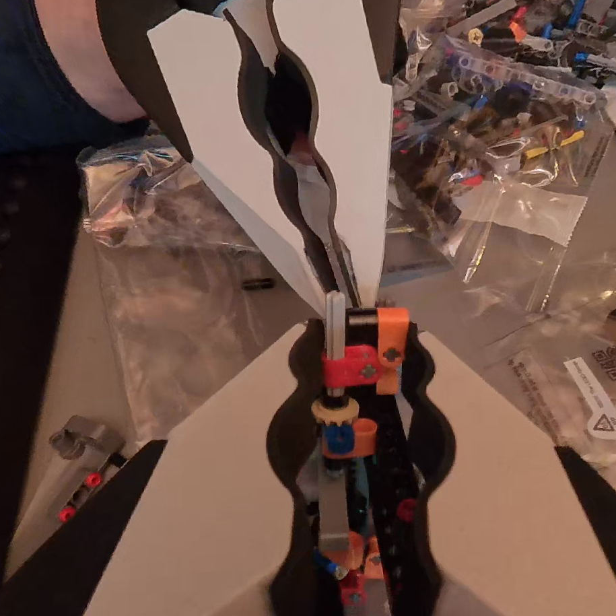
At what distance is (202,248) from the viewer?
30.0cm

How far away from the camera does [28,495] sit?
22.8 cm

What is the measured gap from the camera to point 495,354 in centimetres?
23.9

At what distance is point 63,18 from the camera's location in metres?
0.297

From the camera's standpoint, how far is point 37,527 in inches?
8.45

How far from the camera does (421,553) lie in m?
0.069

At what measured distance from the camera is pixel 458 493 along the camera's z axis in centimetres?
7.8

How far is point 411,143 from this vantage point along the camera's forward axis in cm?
31.5

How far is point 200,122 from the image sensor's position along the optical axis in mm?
170
